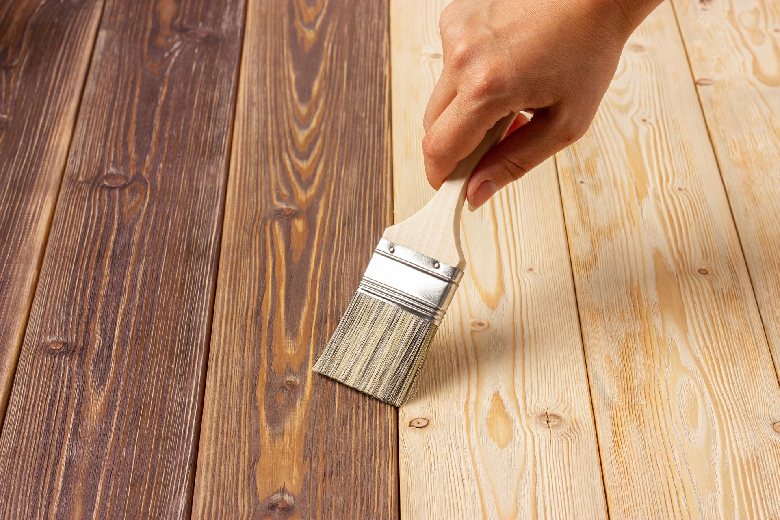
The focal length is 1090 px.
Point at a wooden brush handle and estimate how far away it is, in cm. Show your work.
Position in the image: (446, 209)
Opposite edges: (418, 251), (513, 112)
Apparent size = √((513 - 418)² + (251 - 112)²) = 168 px
Physical size ≈ 9.1 cm
Depth = focal length × physical size / apparent size = 1090 × 9.1 / 168 = 59.0 cm
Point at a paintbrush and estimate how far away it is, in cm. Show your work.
Position in the image: (405, 291)
Opposite edges: (356, 387), (510, 114)
Apparent size = √((510 - 356)² + (387 - 114)²) = 313 px
Physical size ≈ 16.9 cm
Depth = focal length × physical size / apparent size = 1090 × 16.9 / 313 = 58.9 cm
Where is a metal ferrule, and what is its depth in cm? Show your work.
Position in the image: (410, 280)
Opposite edges: (368, 264), (451, 297)
Apparent size = √((451 - 368)² + (297 - 264)²) = 89 px
Physical size ≈ 4.8 cm
Depth = focal length × physical size / apparent size = 1090 × 4.8 / 89 = 58.8 cm
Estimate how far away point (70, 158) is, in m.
0.684
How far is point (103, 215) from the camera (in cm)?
65.7
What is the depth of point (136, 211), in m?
0.659
